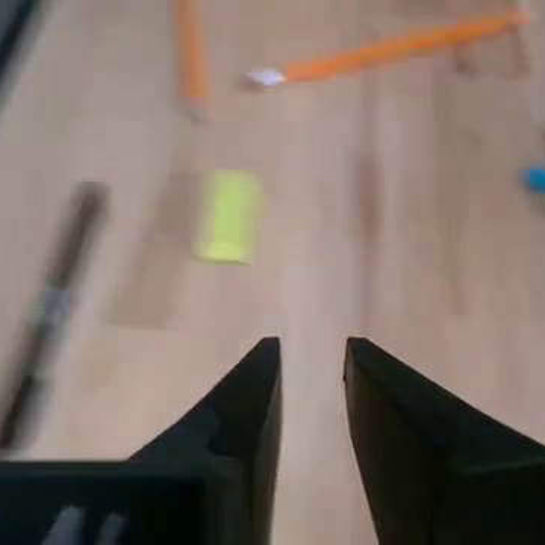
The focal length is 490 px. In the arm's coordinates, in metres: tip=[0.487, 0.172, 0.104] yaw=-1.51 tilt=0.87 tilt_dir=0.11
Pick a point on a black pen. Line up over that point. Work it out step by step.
Black pen: pixel (49, 317)
Spot straight below the gripper: (313, 441)
Offset right in the image ≈ -0.121 m
Offset up in the image ≈ 0.055 m
Image right, in the arm's axes = (cos(yaw), sin(yaw)) = (cos(-1.51), sin(-1.51)) = (0.061, -0.998)
Image up, in the arm's axes = (-sin(yaw), cos(yaw)) = (0.998, 0.061)
Move = offset right × image right + offset up × image up = -0.121 × (0.061, -0.998) + 0.055 × (0.998, 0.061) = (0.048, 0.124) m
New position = tip + move = (0.487, 0.172) + (0.048, 0.124) = (0.535, 0.296) m
Distance to move = √(0.048² + 0.124²) = 0.133 m
Lined up before moving (within 0.02 m)? 0.133 ≥ 0.02, so no
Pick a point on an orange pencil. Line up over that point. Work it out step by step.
Orange pencil: pixel (420, 43)
Spot straight below the gripper: (313, 441)
Offset right in the image ≈ 0.072 m
Offset up in the image ≈ 0.230 m
Image right, in the arm's axes = (cos(yaw), sin(yaw)) = (cos(-1.51), sin(-1.51)) = (0.061, -0.998)
Image up, in the arm's axes = (-sin(yaw), cos(yaw)) = (0.998, 0.061)
Move = offset right × image right + offset up × image up = 0.072 × (0.061, -0.998) + 0.230 × (0.998, 0.061) = (0.234, -0.058) m
New position = tip + move = (0.487, 0.172) + (0.234, -0.058) = (0.721, 0.114) m
Distance to move = √(0.234² + (-0.058)²) = 0.241 m
Lined up before moving (within 0.02 m)? 0.241 ≥ 0.02, so no
